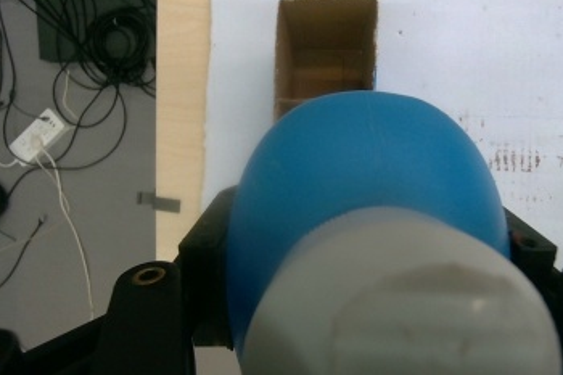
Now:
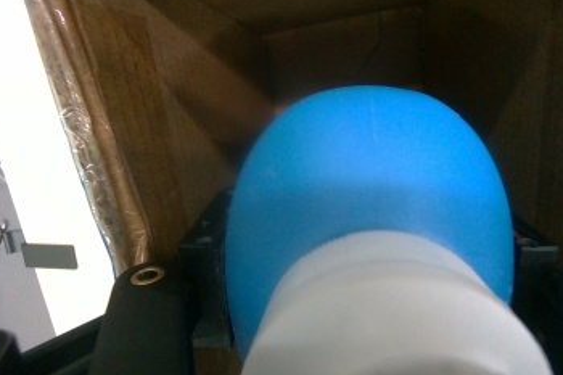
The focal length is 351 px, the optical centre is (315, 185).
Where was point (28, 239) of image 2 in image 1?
[157, 193]
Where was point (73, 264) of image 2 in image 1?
[178, 210]
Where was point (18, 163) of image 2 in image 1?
[165, 154]
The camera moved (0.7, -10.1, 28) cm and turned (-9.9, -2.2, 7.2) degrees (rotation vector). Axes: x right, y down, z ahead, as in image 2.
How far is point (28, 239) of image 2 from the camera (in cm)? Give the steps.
Match in image 1: (157, 193)
Lens distortion: small
Corrected for the turn = (157, 193) rotated by (9.9, 2.2, -7.2) degrees = (170, 151)
Parallax in x = 170 - 28 = 142 px
Pixels from centre = 170 - 315 = -145 px
Depth = (focal length · move right - pixels from centre · move ahead) / parallax = (351 · 0.7 - (-145) · 28) / 142 = (245.7 - (-4060)) / 142 = 4305.7 / 142 = 30.3 cm
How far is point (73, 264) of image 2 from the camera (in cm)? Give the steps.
Match in image 1: (178, 210)
Lens distortion: small
Corrected for the turn = (178, 210) rotated by (9.9, 2.2, -7.2) degrees = (194, 165)
Parallax in x = 194 - 73 = 121 px
Pixels from centre = 194 - 315 = -121 px
Depth = (focal length · move right - pixels from centre · move ahead) / parallax = (351 · 0.7 - (-121) · 28) / 121 = (245.7 - (-3388)) / 121 = 3633.7 / 121 = 30.0 cm
